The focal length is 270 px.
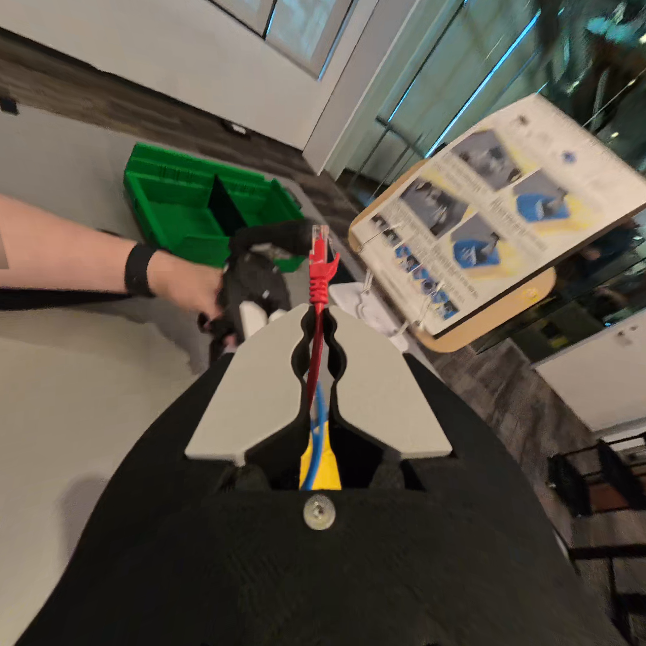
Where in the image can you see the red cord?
(317, 335)

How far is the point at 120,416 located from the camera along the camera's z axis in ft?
0.981

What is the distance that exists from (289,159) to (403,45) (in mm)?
1579

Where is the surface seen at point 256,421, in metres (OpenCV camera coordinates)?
(-0.018, 0.026, 0.072)

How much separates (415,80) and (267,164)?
257.9cm

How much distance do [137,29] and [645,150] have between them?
22.341ft

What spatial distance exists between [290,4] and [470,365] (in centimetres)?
354.7

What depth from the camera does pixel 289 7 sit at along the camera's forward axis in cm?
233.4

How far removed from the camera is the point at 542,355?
3.427 meters

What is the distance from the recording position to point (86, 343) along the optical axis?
12.65 inches

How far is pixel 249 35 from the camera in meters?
2.294

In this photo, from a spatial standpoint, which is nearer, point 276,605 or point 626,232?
point 276,605

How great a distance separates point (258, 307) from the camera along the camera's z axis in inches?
10.93

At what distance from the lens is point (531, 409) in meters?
2.657

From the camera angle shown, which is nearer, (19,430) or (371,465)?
(371,465)

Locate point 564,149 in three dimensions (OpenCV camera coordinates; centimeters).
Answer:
(41.8, -30.1, 47.0)

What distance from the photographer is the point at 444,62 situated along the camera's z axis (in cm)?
363.5
